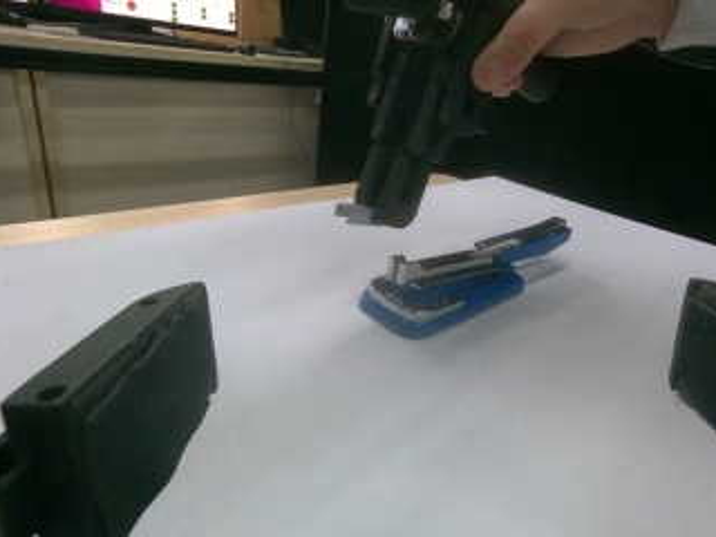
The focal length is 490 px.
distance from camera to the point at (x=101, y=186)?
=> 1432mm
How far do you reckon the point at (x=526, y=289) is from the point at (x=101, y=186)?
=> 1381mm
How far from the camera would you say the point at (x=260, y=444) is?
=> 212mm
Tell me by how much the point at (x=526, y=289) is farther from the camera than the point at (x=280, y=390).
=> 134mm
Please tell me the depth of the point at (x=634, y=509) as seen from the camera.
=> 195mm
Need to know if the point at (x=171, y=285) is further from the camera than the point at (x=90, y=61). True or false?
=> false
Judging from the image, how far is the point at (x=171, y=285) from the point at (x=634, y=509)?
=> 290mm
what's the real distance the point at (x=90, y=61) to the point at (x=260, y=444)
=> 1210mm
